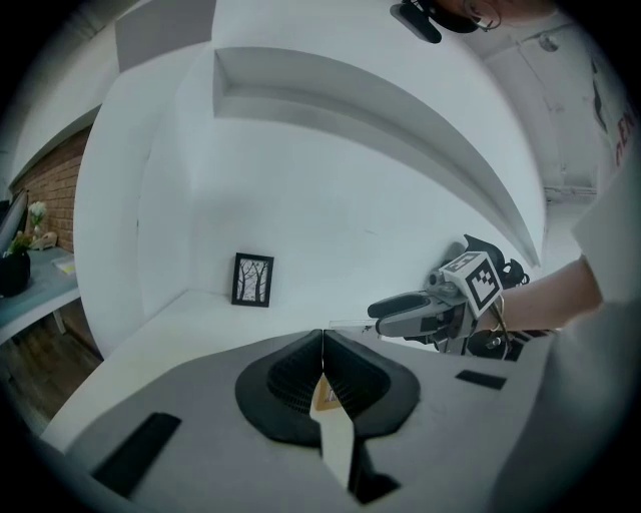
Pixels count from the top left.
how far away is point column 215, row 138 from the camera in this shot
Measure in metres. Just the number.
0.338

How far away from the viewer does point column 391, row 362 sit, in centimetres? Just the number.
5.7

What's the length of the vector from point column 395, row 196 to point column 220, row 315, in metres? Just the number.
0.664

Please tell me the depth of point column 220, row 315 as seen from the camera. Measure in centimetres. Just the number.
34.1

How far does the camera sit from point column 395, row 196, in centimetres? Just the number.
49.3

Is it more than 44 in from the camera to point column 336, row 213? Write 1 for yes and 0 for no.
0

